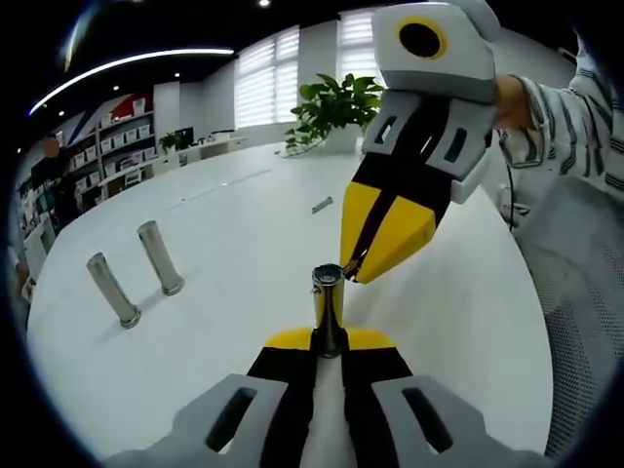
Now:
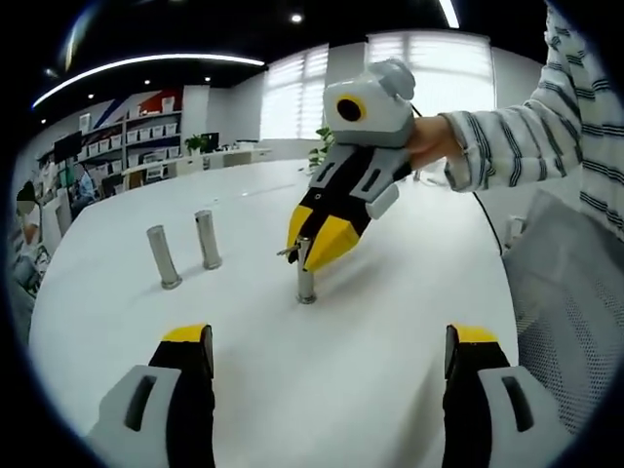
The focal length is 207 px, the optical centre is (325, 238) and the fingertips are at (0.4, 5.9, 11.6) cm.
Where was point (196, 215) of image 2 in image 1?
[138, 232]
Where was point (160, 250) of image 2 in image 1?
[106, 283]
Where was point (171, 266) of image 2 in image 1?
[123, 299]
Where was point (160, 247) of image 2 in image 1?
[104, 279]
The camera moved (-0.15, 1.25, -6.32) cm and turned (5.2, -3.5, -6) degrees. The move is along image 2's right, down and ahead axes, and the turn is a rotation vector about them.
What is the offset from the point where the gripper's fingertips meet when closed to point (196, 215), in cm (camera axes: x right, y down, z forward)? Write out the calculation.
Same point in image 1: (138, 232)
Lens distortion: too large to triangulate
Depth by eye ≈ 18.2 cm
Right of the camera ≈ -13.3 cm
Down from the camera ≈ -2.3 cm
From the fingertips = (right, down, depth) − fingertips = (-13.3, -2.3, 18.2) − (0.4, 5.9, 11.6) = (-13.7, -8.2, 6.6) cm
Between the fingers? no
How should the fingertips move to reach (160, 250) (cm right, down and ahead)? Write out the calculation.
Same point in image 1: (106, 283)
Lens distortion: too large to triangulate
Depth by eye ≈ 15.2 cm
Right of the camera ≈ -15.9 cm
Down from the camera ≈ 1.3 cm
From the fingertips = (right, down, depth) − fingertips = (-15.9, 1.3, 15.2) − (0.4, 5.9, 11.6) = (-16.3, -4.6, 3.6) cm
Between the fingers? no
